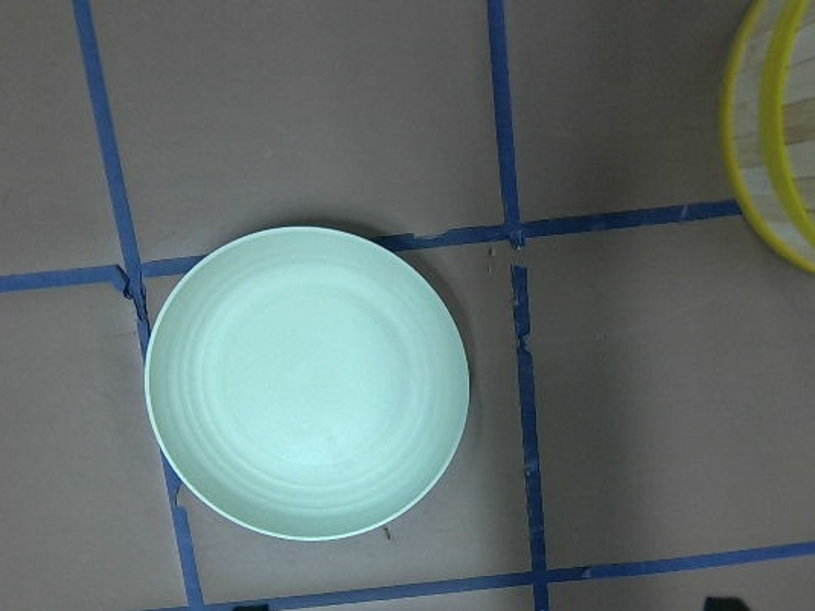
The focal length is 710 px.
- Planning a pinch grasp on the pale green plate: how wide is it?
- approximately 199 mm
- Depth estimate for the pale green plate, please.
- approximately 457 mm
